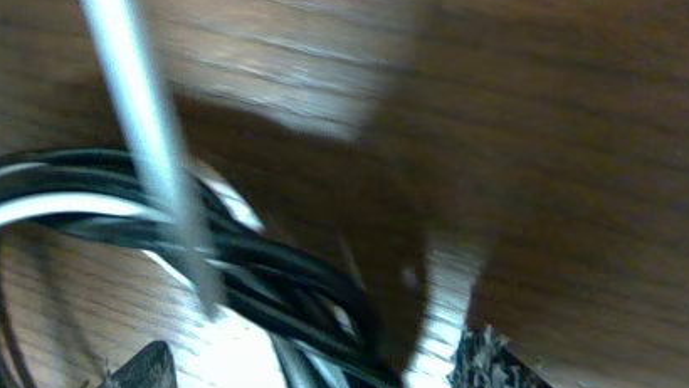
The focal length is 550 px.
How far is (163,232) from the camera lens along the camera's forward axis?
100 millimetres

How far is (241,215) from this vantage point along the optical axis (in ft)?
0.340

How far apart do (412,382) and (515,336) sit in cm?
2.1

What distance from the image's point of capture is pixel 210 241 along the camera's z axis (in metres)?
0.098

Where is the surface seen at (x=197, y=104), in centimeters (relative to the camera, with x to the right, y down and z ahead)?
(-2.7, -1.7, 10.0)

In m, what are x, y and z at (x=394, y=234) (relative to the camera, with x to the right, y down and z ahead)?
(0.009, 0.007, 0.097)

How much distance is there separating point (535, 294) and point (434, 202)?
23mm

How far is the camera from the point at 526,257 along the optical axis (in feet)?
0.304

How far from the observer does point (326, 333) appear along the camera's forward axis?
99 mm

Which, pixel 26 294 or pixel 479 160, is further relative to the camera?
pixel 26 294

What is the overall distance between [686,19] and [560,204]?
0.101ft

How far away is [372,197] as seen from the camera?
0.316 ft

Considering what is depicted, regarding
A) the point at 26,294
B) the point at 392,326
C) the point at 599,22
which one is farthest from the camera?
the point at 26,294

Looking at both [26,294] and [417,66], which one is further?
[26,294]

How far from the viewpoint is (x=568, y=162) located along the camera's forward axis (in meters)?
0.087

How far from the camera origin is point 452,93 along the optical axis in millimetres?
89

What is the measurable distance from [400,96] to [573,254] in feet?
0.124

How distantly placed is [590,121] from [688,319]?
0.035 m

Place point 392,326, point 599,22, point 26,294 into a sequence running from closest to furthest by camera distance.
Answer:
point 599,22
point 392,326
point 26,294

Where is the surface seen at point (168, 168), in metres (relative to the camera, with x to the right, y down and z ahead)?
(-0.033, -0.005, 0.100)

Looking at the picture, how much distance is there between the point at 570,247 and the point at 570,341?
1.7 cm

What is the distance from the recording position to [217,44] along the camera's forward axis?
0.096 meters
